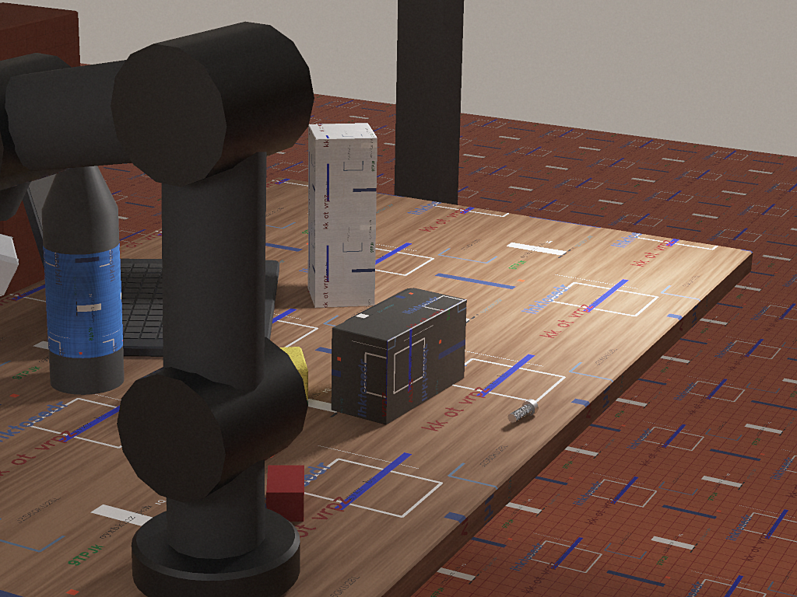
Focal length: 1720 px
Q: Which is closer to the camera if you compare the block seen at (286, 491) and the box seen at (342, 214)?
A: the block
Q: What's the camera depth reading for the point at (20, 118), in m?
A: ~1.35 metres
Q: Is the distance from the camera to the point at (412, 406) smaller than the distance from the camera to the point at (207, 480)?
A: no
Q: what is distance of the bolt seen at (524, 410) to the camera
[m]
A: ~1.71 metres
Q: Find the depth of the bottle seen at (82, 283). [m]
A: ~1.72 metres
Q: How far away does the point at (743, 286) sit from the point where this was shot, in m?
A: ~4.68 metres
Q: Depth to the point at (344, 327), please. [m]
A: ~1.70 metres
